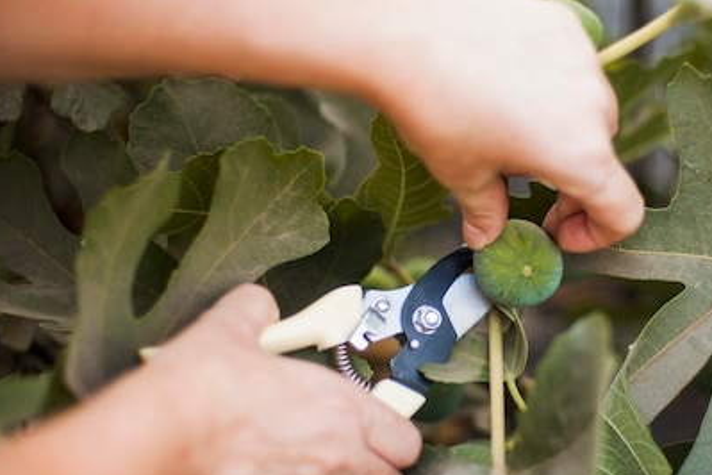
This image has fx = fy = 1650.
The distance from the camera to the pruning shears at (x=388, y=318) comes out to 33 in.
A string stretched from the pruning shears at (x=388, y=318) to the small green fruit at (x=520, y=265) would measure 3 in.
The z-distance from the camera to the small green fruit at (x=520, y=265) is 33 in.
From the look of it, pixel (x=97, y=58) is 28 in from the camera.
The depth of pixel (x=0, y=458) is 25 in.
